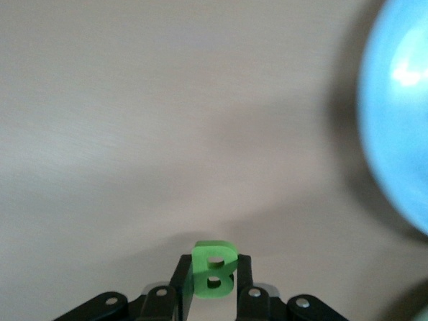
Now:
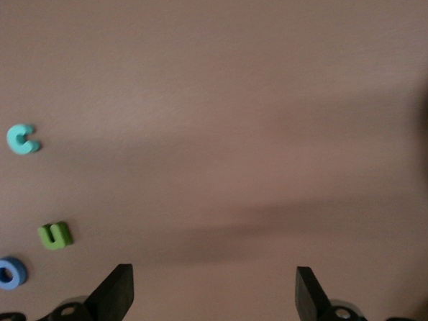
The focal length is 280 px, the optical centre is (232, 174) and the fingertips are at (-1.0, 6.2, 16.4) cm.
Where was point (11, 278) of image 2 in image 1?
out of view
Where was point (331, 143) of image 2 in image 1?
[267, 157]
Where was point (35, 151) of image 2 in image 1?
out of view
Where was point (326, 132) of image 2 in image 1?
[260, 145]
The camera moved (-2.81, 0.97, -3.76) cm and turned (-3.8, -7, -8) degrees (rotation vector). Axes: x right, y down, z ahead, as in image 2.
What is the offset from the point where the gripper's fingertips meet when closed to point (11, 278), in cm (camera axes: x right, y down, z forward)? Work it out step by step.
Same point in image 1: out of view, so can't triangulate
Depth ≈ 28.4 cm
Right of the camera ≈ -22.6 cm
Down from the camera ≈ 10.6 cm
From the fingertips = (right, down, depth) − fingertips = (-22.6, 10.6, 28.4) − (-1.0, 6.2, 16.4) = (-21.6, 4.4, 12.0) cm
Between the fingers? no
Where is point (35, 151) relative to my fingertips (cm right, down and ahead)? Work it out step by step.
Same point in image 1: out of view, so can't triangulate
Depth ≈ 25.2 cm
Right of the camera ≈ -18.0 cm
Down from the camera ≈ -2.1 cm
From the fingertips = (right, down, depth) − fingertips = (-18.0, -2.1, 25.2) − (-1.0, 6.2, 16.4) = (-17.0, -8.3, 8.8) cm
Between the fingers? no
